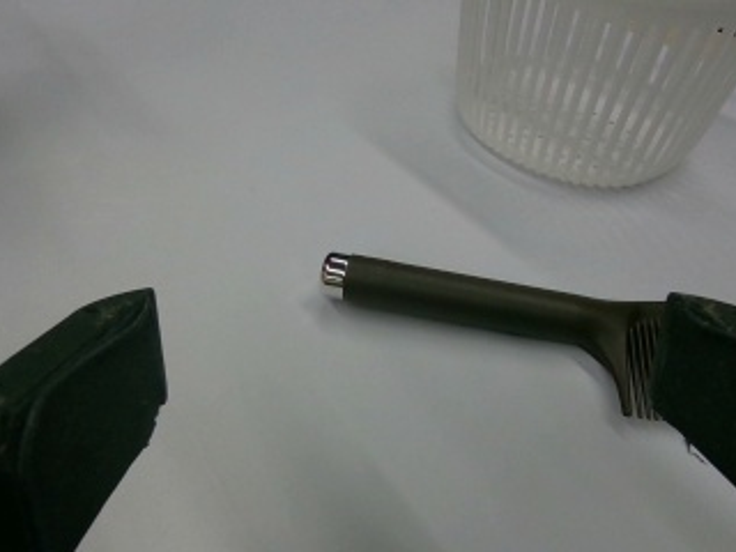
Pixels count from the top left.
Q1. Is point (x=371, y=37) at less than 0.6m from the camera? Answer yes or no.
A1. Yes

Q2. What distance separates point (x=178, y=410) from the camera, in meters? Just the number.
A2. 0.178

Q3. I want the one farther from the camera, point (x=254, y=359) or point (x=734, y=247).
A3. point (x=734, y=247)

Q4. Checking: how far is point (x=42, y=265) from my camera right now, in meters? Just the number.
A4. 0.223

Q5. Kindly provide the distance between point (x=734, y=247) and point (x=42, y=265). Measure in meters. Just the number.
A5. 0.311

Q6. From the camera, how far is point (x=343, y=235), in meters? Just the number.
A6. 0.232

